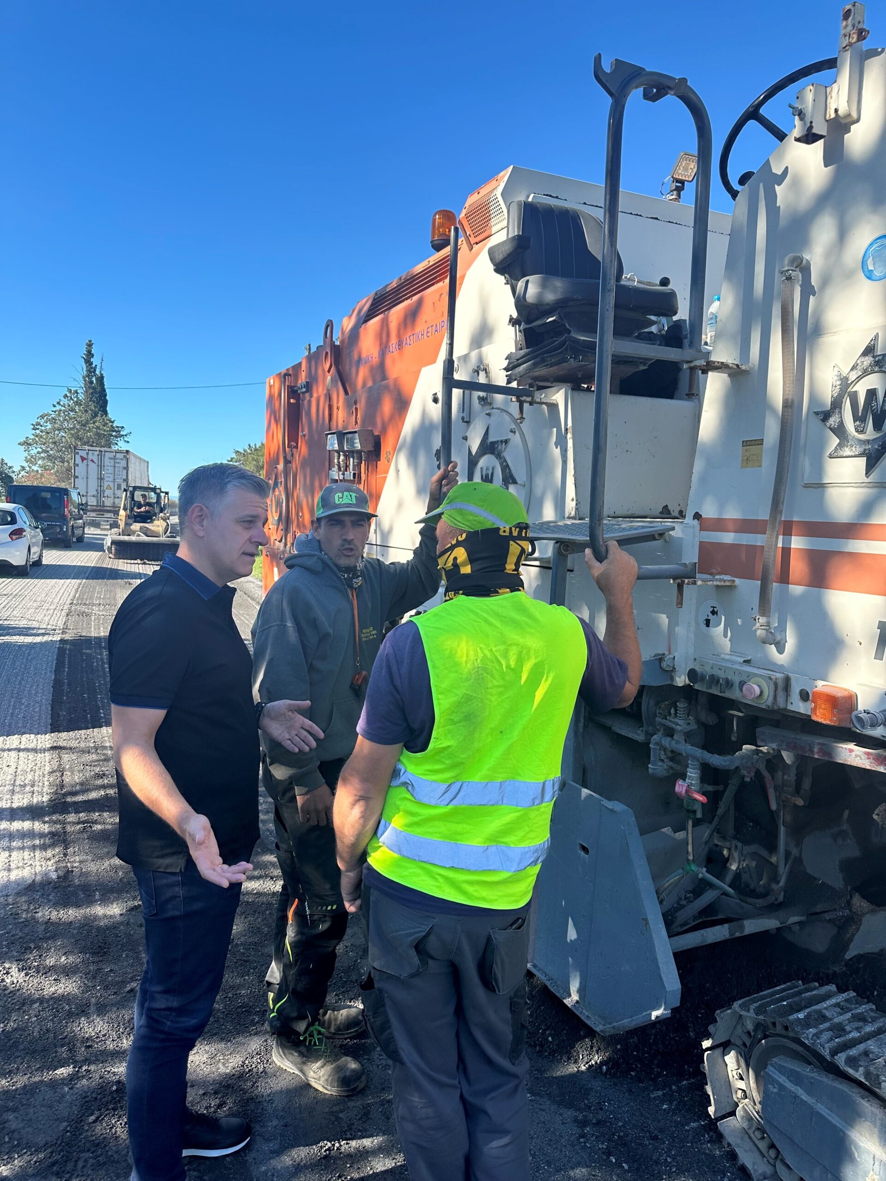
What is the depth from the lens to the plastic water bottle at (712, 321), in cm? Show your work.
Edges: (715, 294), (707, 348)
True size across the line of sight ≈ 25.4 cm
Size in pixels = √((715 - 707)² + (348 - 294)²) = 55 px
Focal length ≈ 810 px
Depth = focal length · true size / size in pixels = 810 · 25.4 / 55 = 374.1 cm
